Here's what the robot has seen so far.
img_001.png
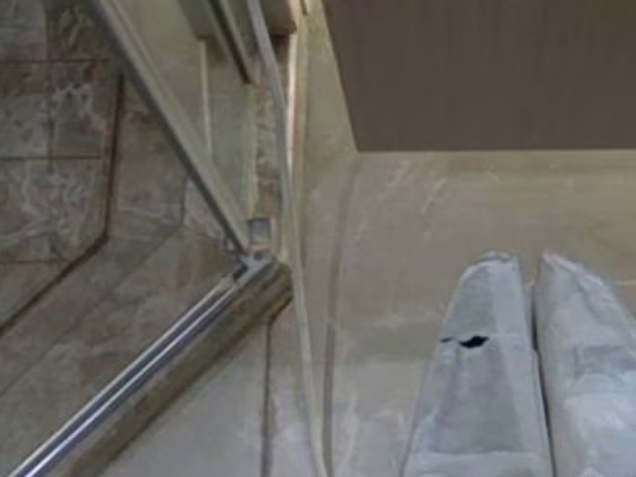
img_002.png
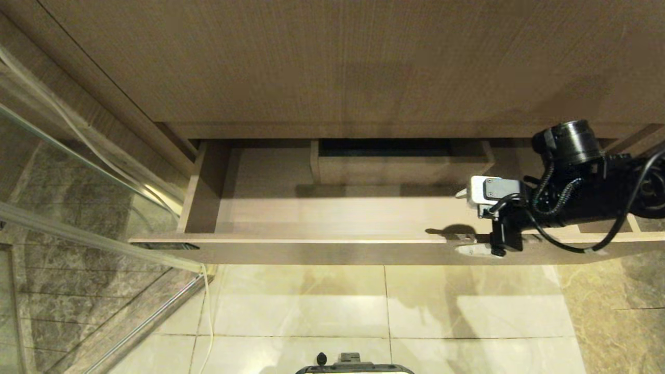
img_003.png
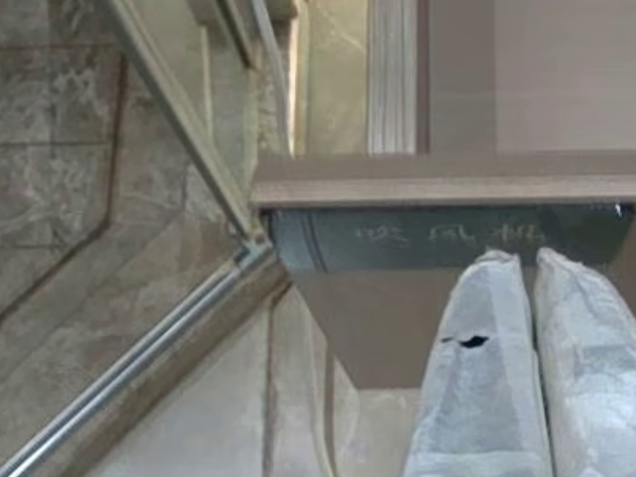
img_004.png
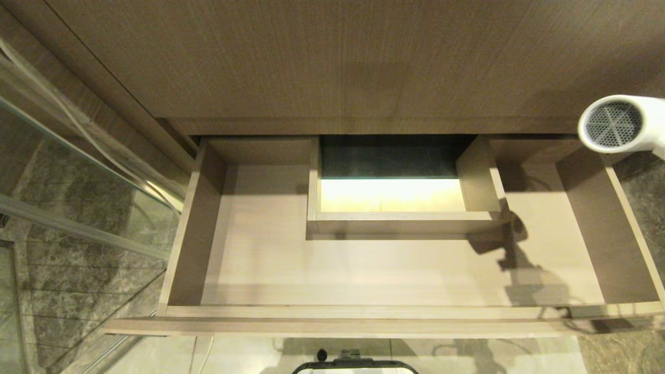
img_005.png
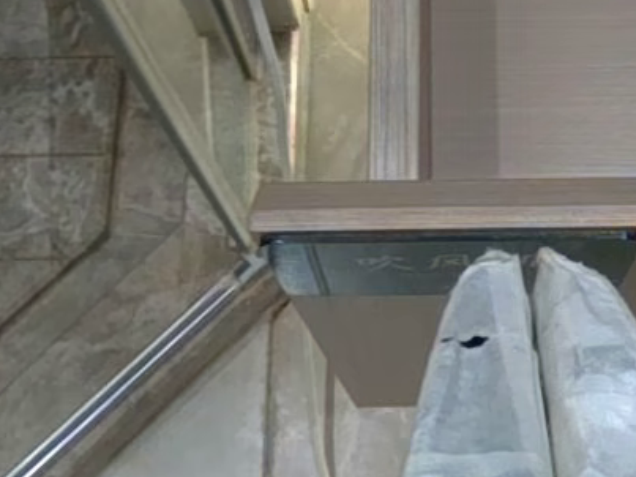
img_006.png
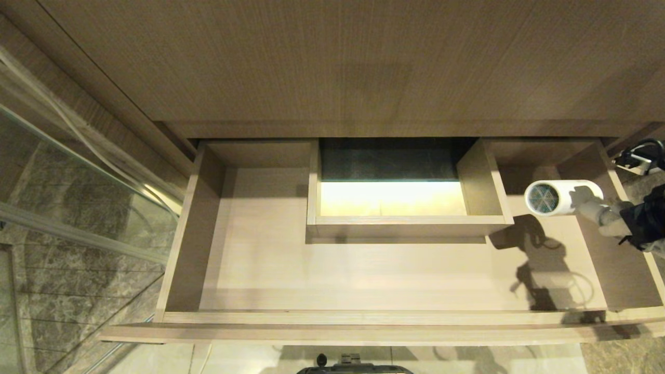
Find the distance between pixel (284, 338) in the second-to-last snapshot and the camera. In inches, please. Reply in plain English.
In camera coordinates, pixel (284, 338) in the second-to-last snapshot has a depth of 28.0 inches.

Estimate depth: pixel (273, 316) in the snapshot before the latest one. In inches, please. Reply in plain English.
Measured from the camera, pixel (273, 316) in the snapshot before the latest one is 28.2 inches away.

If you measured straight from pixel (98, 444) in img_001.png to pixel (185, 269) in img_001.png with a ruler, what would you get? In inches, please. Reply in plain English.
Measured point to point, pixel (98, 444) in img_001.png and pixel (185, 269) in img_001.png are 5.1 inches apart.

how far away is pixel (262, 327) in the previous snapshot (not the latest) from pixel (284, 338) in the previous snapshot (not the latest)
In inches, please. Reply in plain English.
The segment joining pixel (284, 338) in the previous snapshot (not the latest) and pixel (262, 327) in the previous snapshot (not the latest) has a length of 0.7 inches.

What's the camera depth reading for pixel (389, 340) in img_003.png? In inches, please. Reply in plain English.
The estimated depth of pixel (389, 340) in img_003.png from the camera is 13.2 inches.

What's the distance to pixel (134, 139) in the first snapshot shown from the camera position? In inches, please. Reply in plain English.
Looking through the camera, pixel (134, 139) in the first snapshot shown is about 29.9 inches away.

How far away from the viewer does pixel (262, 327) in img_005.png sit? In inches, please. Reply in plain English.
Pixel (262, 327) in img_005.png is at a depth of 28.2 inches.

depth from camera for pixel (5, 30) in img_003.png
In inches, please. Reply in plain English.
Pixel (5, 30) in img_003.png lies at roughly 31.5 inches from the camera.

